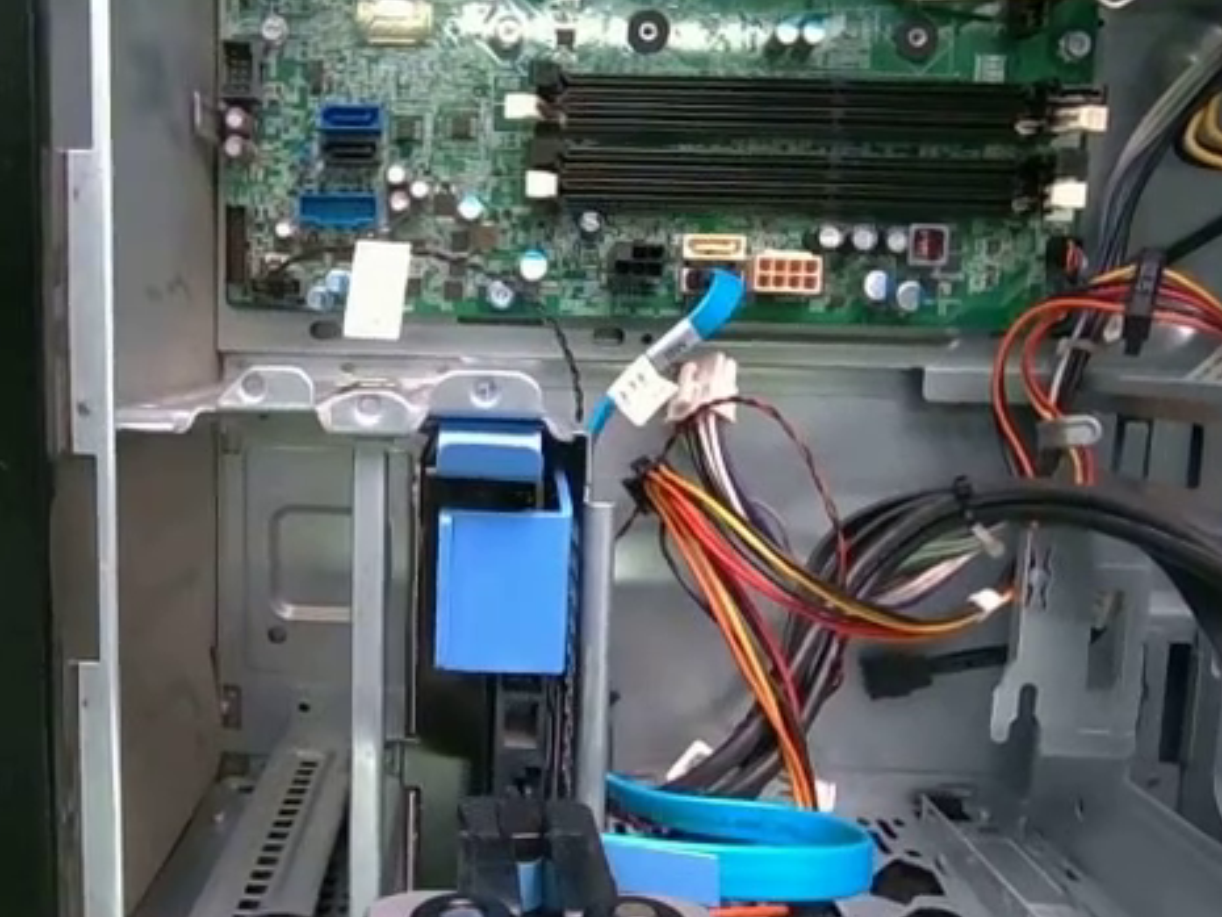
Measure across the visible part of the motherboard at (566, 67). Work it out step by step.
Real size ≈ 24.4 cm
Endpoints: (222, 67), (1091, 67)
Size in the image = 1091 - 222 = 869 px
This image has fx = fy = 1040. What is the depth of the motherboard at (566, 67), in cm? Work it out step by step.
Depth = focal length × real size / size in the image = 1040 × 24.4 / 869 = 29.2 cm
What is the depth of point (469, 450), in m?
0.16
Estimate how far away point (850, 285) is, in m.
0.30
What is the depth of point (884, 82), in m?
0.29
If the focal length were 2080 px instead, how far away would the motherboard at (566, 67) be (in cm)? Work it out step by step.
Depth = focal length × real size / size in the image = 2080 × 24.4 / 869 = 58.4 cm
